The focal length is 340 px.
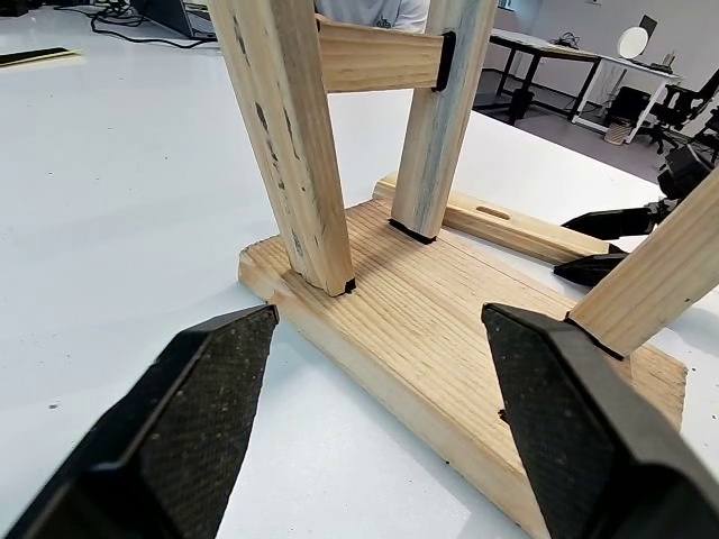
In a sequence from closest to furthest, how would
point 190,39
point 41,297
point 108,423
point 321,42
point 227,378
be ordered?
point 108,423 → point 227,378 → point 321,42 → point 41,297 → point 190,39

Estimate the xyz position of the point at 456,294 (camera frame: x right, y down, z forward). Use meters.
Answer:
(0.057, 0.003, 0.218)

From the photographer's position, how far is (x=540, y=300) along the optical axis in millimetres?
227

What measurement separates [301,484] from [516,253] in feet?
0.839

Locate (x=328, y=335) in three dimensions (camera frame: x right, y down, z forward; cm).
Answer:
(-2.1, 2.4, 18.4)

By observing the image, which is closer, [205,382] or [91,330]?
[205,382]

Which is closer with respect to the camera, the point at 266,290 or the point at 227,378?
the point at 227,378

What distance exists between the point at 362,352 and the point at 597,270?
0.217m

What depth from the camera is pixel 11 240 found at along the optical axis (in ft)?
0.720

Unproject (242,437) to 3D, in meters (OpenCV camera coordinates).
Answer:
(-0.029, 0.034, 0.078)

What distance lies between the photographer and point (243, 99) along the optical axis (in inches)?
5.64

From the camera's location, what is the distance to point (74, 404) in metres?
0.152

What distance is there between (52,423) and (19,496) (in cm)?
3.0

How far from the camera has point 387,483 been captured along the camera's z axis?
0.490 feet

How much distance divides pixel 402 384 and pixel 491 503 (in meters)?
0.063

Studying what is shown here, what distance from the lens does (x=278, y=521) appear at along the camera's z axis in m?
0.132

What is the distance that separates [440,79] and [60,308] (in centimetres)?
25.1

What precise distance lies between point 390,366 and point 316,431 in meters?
0.047

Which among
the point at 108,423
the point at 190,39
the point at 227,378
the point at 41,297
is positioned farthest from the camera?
the point at 190,39

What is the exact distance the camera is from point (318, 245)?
0.554 feet

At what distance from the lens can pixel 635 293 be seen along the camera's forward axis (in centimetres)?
18.5

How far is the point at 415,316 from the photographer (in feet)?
0.644

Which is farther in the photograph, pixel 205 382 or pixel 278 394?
pixel 278 394
